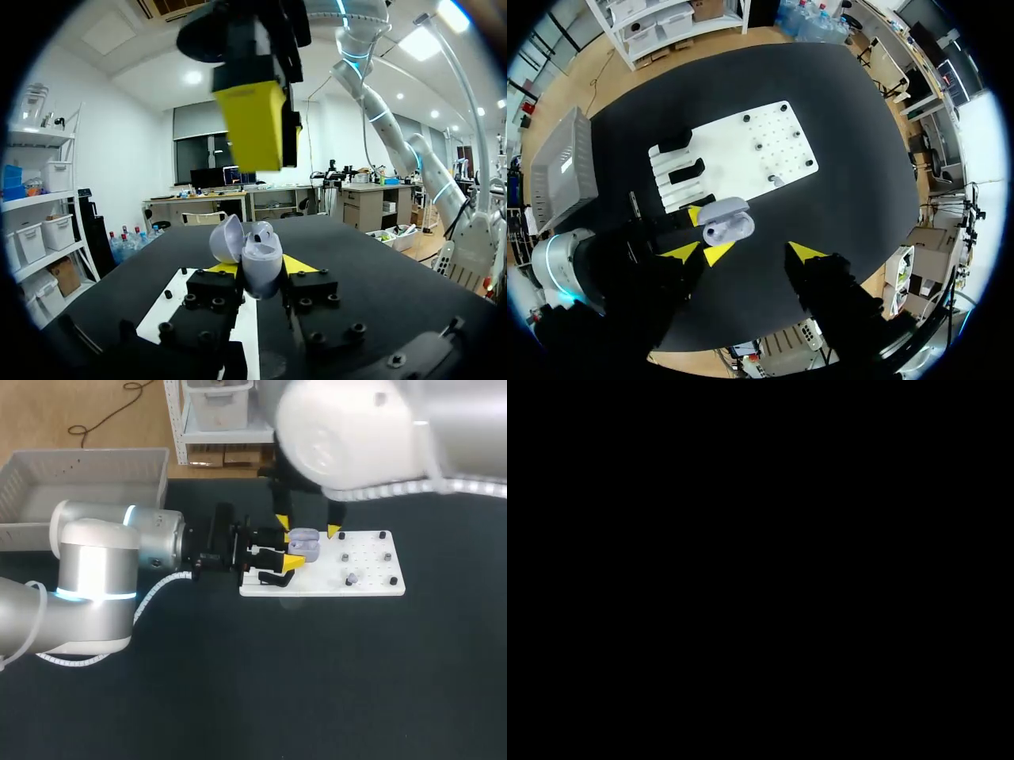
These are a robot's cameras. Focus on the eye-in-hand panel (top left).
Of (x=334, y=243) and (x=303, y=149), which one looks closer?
(x=334, y=243)

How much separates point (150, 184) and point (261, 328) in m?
3.04

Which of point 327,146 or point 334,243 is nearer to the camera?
point 334,243

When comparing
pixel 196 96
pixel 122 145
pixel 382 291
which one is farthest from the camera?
pixel 196 96

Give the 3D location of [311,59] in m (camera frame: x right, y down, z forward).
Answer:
(0.681, -1.800, 1.633)

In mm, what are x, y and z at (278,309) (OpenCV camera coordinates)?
(24, 162, 190)

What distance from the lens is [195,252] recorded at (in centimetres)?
39.5

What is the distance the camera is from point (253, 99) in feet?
0.20

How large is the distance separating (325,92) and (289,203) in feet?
7.29

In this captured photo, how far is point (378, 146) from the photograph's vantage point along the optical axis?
2811mm

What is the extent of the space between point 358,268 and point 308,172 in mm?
2838

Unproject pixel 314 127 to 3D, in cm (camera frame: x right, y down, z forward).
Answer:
(103.2, -127.9, 296.5)

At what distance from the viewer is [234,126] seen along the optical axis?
0.07 m

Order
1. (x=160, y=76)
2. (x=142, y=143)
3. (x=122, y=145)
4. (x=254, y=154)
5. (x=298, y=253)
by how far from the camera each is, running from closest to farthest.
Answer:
(x=254, y=154), (x=298, y=253), (x=160, y=76), (x=122, y=145), (x=142, y=143)

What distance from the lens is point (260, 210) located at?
2.50 m

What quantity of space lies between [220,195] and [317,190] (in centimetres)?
143.5

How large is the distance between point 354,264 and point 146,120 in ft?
10.85

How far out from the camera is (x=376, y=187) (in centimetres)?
157.6

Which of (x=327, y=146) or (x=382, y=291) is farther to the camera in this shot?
(x=327, y=146)

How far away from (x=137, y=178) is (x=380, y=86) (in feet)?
14.26

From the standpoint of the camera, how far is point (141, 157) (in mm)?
2205

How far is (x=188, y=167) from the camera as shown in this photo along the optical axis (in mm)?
3008

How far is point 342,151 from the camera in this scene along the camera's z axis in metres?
2.78
